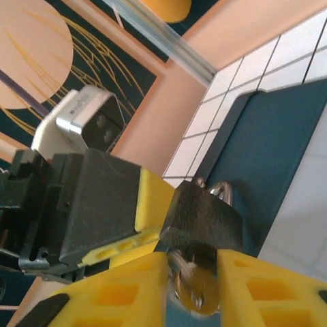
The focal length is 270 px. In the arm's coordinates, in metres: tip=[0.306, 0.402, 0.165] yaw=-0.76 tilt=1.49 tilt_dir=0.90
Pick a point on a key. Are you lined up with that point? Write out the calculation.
Key: pixel (198, 289)
Spot straight below the gripper: (191, 265)
Gap right in the image: about -0.002 m
Gap up in the image: about -0.006 m
Image right, in the arm's axes = (cos(yaw), sin(yaw)) = (cos(-0.76), sin(-0.76)) = (0.725, -0.689)
Image up, in the arm's axes = (-sin(yaw), cos(yaw)) = (0.689, 0.725)
Move = gap right * image right + gap up * image up = -0.002 * (0.725, -0.689) + (-0.006) * (0.689, 0.725) = (-0.006, -0.003) m
New position = tip + move = (0.306, 0.402) + (-0.006, -0.003) = (0.300, 0.399) m
Length of the move = sqrt((-0.006)^2 + (-0.003)^2) = 0.007 m
Lined up (within 0.02 m)? 0.007 < 0.02, so yes
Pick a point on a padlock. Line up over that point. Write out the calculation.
Padlock: pixel (206, 218)
Spot straight below the gripper: (191, 265)
Gap right in the image: about 0.010 m
Gap up in the image: about 0.015 m
Image right, in the arm's axes = (cos(yaw), sin(yaw)) = (cos(-0.76), sin(-0.76)) = (0.725, -0.689)
Image up, in the arm's axes = (-sin(yaw), cos(yaw)) = (0.689, 0.725)
Move = gap right * image right + gap up * image up = 0.010 * (0.725, -0.689) + 0.015 * (0.689, 0.725) = (0.018, 0.004) m
New position = tip + move = (0.306, 0.402) + (0.018, 0.004) = (0.324, 0.406) m
Length of the move = sqrt(0.018^2 + 0.004^2) = 0.018 m
Lined up before moving (within 0.02 m)? 0.018 < 0.02, so yes
